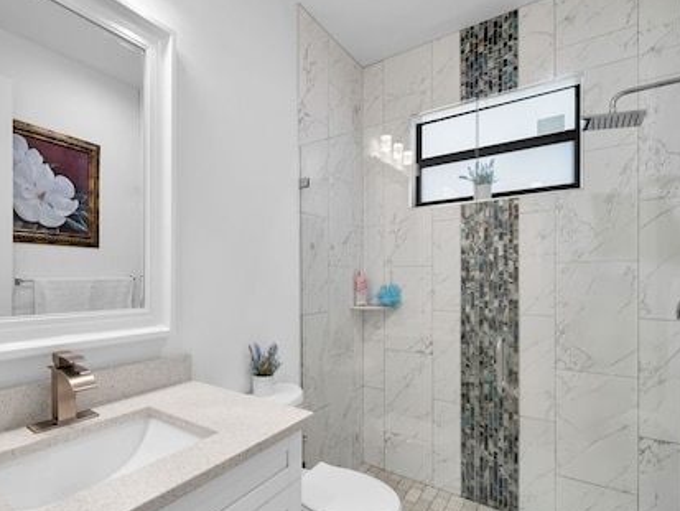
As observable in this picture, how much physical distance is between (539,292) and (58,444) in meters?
2.18

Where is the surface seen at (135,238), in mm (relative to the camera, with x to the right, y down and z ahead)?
(-684, -57, 1254)

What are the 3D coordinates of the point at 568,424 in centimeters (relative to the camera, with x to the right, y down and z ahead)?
(109, 84, 216)

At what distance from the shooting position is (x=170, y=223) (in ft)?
4.32

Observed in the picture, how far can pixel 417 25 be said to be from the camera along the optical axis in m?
2.45

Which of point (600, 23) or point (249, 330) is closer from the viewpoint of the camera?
point (249, 330)

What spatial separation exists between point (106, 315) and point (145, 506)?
679 mm

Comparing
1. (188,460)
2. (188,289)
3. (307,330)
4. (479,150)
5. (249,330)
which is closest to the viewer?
(188,460)

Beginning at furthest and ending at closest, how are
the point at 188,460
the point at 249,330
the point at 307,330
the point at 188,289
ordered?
the point at 307,330, the point at 249,330, the point at 188,289, the point at 188,460

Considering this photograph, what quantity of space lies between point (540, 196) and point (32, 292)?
2.25 m

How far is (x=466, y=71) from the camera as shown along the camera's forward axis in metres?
2.49

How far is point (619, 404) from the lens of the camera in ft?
6.85

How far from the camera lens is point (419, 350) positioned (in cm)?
249

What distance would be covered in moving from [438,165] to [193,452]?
2.16 metres

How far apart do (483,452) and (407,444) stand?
0.41 metres

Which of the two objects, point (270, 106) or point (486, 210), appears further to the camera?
point (486, 210)

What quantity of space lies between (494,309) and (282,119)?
1492 mm

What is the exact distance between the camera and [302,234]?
207 cm

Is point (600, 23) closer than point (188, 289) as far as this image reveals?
No

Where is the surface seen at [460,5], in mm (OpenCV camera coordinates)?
(592, -1294, 2323)

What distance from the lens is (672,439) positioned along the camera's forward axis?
6.53 ft

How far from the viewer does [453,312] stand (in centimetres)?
242

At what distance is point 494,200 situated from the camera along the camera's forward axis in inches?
92.9
